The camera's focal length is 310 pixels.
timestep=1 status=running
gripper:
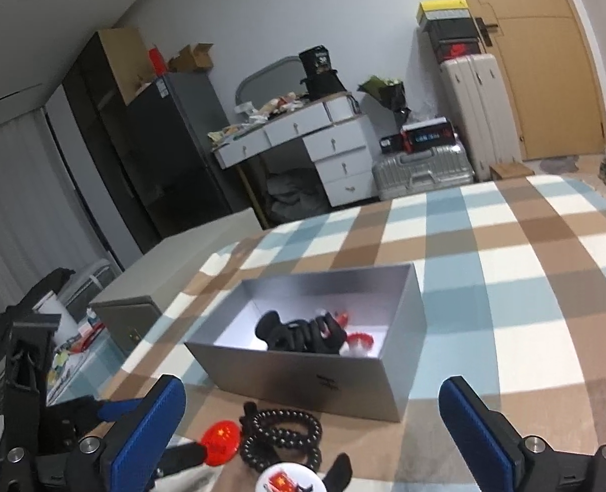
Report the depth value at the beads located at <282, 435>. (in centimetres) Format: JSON {"result_cm": 16.6}
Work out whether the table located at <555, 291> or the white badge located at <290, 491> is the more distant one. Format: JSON {"result": "table"}
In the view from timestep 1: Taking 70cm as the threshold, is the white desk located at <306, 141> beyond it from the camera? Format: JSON {"result": true}
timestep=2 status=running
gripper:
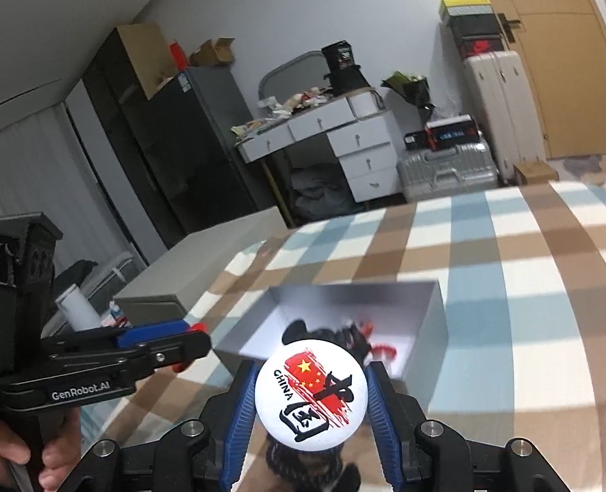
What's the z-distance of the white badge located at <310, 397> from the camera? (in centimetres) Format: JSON {"result_cm": 10.0}
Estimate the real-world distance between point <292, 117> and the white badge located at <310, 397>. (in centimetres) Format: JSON {"result_cm": 182.8}
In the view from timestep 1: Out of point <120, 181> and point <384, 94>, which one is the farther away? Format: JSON {"result": "point <120, 181>"}
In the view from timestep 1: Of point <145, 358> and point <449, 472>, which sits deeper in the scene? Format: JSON {"result": "point <145, 358>"}
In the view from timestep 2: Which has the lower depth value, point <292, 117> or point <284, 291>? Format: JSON {"result": "point <284, 291>"}
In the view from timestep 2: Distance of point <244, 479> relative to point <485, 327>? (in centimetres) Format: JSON {"result_cm": 23.9}
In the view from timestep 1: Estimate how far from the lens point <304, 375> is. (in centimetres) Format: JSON {"result_cm": 18.5}
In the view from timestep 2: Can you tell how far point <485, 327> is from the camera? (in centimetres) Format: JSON {"result_cm": 22.8}
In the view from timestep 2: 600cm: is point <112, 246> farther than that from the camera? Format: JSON {"result": false}
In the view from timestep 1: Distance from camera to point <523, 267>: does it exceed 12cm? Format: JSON {"result": true}
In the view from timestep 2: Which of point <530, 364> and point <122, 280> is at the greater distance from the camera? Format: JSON {"result": "point <122, 280>"}
